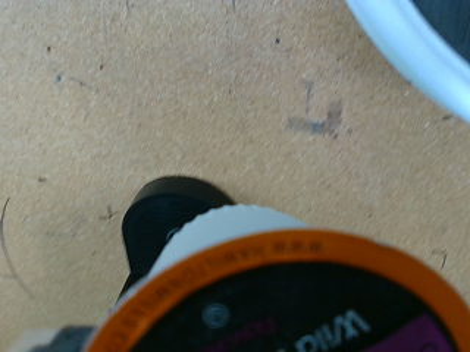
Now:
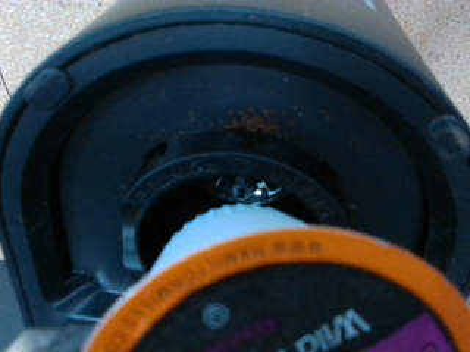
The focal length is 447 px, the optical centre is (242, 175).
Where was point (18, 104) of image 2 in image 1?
out of view
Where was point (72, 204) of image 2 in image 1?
out of view
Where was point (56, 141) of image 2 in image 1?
out of view
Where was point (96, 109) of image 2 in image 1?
out of view
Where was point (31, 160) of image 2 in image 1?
out of view
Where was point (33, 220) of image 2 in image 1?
out of view
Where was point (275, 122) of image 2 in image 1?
out of view
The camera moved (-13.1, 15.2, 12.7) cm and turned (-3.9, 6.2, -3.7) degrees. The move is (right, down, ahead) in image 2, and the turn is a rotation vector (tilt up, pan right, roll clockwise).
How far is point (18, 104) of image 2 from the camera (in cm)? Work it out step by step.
Match in image 1: out of view, so can't triangulate
Depth ~ 9.1 cm
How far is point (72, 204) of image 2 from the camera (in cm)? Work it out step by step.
Match in image 1: out of view, so can't triangulate
Depth ~ 11.9 cm
